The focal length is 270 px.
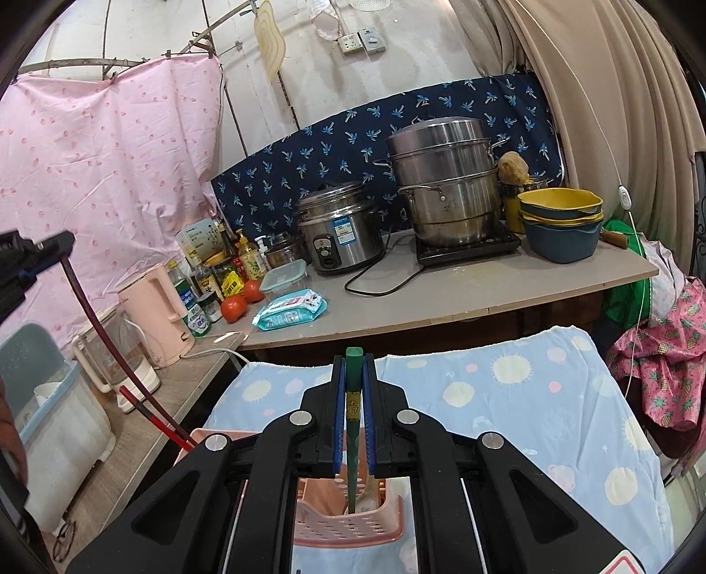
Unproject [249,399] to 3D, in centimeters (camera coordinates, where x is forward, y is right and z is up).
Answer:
(46.1, -19.7, -19.2)

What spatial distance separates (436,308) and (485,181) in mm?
347

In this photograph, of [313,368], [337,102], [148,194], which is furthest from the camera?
[337,102]

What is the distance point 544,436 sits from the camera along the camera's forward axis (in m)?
0.239

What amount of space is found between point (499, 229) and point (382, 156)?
1.644 ft

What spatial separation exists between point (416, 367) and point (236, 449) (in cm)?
39.6

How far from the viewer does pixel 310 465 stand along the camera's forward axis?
0.065 metres

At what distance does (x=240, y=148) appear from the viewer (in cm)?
107.0

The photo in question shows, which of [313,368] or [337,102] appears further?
[337,102]

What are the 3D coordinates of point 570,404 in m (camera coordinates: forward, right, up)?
(0.257, 0.285, -0.142)

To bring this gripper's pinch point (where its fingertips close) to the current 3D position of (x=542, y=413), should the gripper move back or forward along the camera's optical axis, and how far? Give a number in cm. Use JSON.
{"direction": "forward", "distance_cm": 13.9}

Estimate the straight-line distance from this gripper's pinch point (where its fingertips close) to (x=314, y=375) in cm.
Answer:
37.3

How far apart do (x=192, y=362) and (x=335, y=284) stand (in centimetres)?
45.1

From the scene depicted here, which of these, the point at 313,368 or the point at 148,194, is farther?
the point at 148,194

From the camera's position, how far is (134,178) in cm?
69.1

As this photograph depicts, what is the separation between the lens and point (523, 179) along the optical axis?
0.634 metres

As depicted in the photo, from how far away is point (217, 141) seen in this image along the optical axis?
1046mm

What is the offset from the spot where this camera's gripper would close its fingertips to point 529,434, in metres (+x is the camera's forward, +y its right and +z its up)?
(0.122, 0.211, -0.131)

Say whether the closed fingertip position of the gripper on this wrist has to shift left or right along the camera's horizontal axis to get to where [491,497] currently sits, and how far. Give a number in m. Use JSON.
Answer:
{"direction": "right", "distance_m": 0.033}

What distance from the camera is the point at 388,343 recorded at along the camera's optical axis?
1.839 feet

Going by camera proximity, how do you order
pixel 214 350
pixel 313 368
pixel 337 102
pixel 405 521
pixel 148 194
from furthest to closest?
pixel 337 102 → pixel 148 194 → pixel 214 350 → pixel 313 368 → pixel 405 521

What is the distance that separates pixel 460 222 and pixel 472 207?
0.050 meters

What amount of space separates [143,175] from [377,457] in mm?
1164

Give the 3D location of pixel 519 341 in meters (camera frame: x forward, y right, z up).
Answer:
(0.404, 0.282, -0.076)

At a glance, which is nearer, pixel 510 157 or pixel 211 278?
pixel 510 157

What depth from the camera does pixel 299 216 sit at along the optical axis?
81.5 cm

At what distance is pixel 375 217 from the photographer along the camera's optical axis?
836mm
